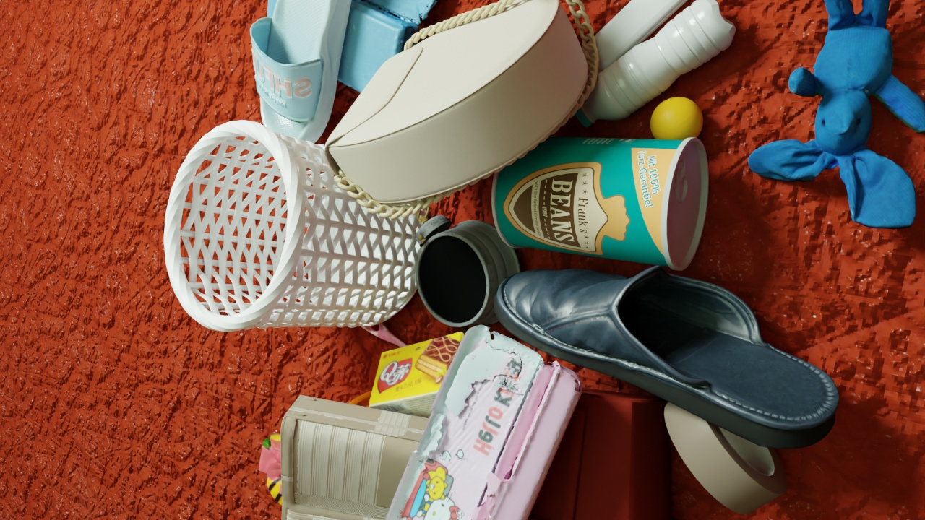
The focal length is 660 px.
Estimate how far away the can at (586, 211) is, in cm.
53.6
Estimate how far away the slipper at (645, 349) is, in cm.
49.4
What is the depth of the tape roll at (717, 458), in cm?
48.7
